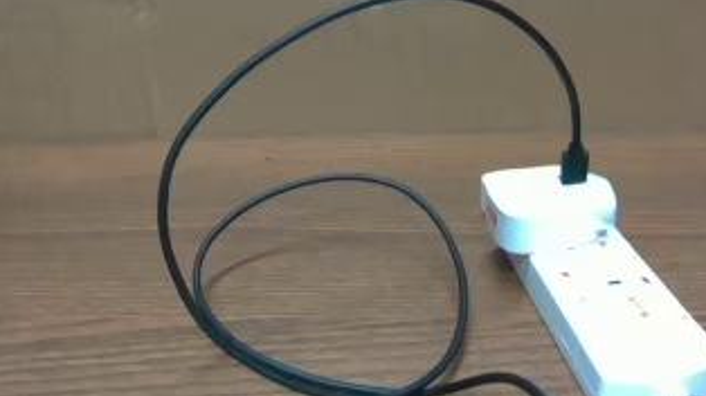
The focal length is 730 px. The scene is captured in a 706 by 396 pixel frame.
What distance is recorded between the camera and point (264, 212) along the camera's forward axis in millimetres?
515

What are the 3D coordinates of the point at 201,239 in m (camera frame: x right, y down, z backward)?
(-0.102, 0.028, -0.486)

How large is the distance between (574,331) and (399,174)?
22.6 cm

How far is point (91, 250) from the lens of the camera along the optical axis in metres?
0.47

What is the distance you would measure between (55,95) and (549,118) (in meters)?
0.43

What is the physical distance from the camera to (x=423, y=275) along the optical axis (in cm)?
44.4

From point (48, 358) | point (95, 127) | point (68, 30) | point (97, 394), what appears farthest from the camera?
point (95, 127)

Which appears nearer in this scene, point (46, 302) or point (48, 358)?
point (48, 358)

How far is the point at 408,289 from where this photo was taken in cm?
43.3

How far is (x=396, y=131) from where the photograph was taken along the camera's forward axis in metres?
0.63

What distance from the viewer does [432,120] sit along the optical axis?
2.057 feet

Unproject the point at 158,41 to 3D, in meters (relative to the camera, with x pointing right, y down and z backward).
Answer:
(-0.162, -0.130, -0.595)

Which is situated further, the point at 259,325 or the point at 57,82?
the point at 57,82

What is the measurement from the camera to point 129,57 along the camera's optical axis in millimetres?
602

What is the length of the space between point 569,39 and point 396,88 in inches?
5.65

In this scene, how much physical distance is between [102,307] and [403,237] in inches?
7.56

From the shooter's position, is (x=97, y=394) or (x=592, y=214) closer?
(x=97, y=394)

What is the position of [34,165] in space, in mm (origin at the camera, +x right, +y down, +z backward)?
(-264, -27, -591)

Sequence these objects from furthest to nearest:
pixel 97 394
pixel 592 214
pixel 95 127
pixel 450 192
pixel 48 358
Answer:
1. pixel 95 127
2. pixel 450 192
3. pixel 592 214
4. pixel 48 358
5. pixel 97 394

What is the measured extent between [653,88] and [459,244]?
0.25m

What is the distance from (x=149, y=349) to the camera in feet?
1.27

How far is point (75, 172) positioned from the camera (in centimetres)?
57.6

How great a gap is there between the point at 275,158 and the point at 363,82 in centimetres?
9.9
